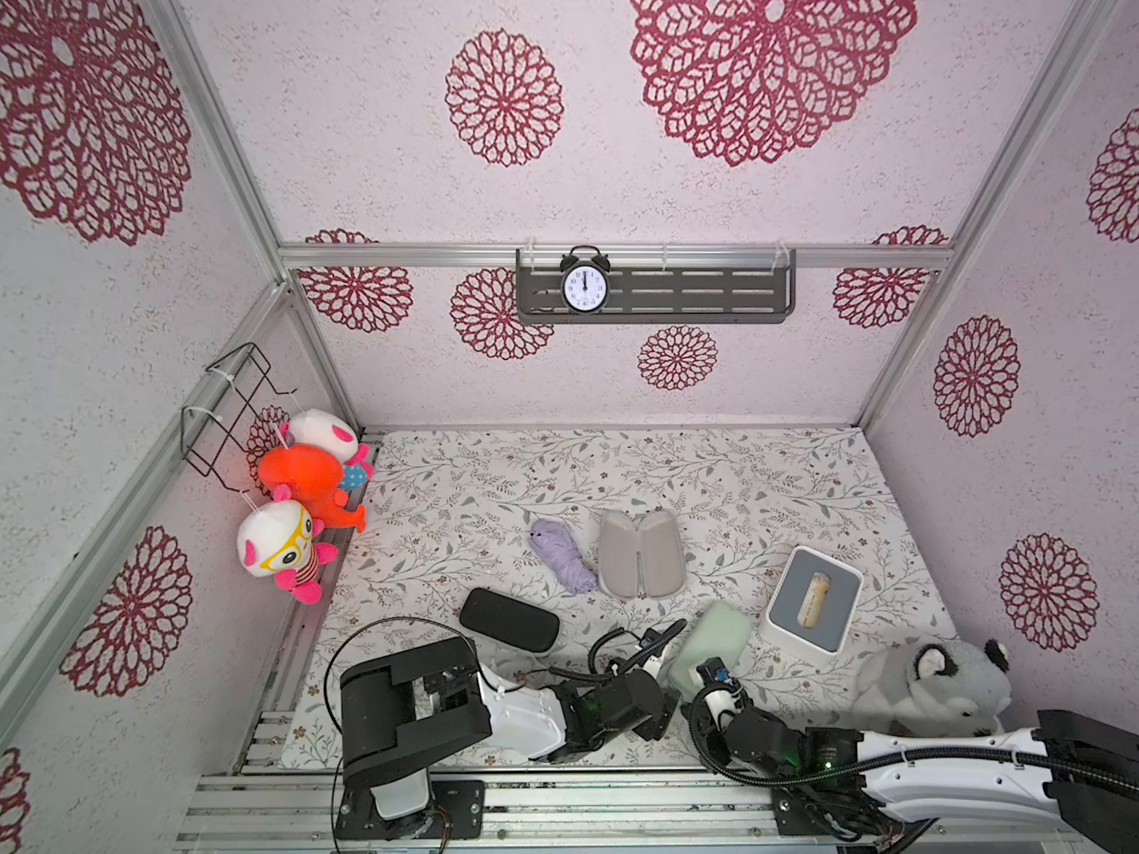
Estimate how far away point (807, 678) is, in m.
0.879
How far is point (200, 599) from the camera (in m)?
0.784
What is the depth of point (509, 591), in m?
0.979
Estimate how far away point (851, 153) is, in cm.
84.1
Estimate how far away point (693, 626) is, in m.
0.921
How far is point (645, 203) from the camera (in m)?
0.898
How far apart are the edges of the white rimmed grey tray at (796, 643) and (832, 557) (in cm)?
18.3
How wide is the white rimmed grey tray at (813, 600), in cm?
13.5
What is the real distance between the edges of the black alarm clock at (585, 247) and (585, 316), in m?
0.126
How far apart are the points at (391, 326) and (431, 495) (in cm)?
35.0
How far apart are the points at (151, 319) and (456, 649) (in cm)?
60.6
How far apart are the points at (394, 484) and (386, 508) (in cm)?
6.6
